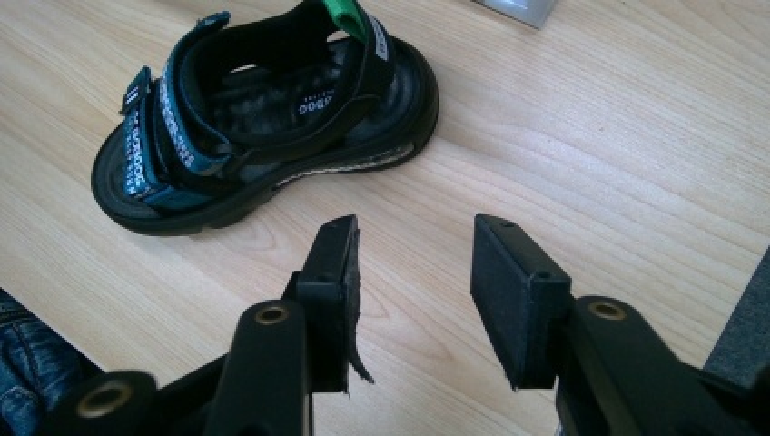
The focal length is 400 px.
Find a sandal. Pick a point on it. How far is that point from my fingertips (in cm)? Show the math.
Where the fingertips would meet: at (415, 248), depth ≈ 11.2 cm
Sandal: at (276, 104), depth ≈ 21.0 cm
Forward = object depth - fingertip depth = 21.0 - 11.2 = 9.8 cm
Right of the fingertips ≈ -6.6 cm
Down from the fingertips ≈ -7.0 cm
Straight-line distance = sqrt(forward^2 + right^2 + down^2) = sqrt(9.8^2 + (-6.6)^2 + (-7.0)^2) = 13.7 cm
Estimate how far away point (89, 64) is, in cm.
26.7
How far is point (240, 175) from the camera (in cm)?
20.5
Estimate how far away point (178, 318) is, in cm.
23.0
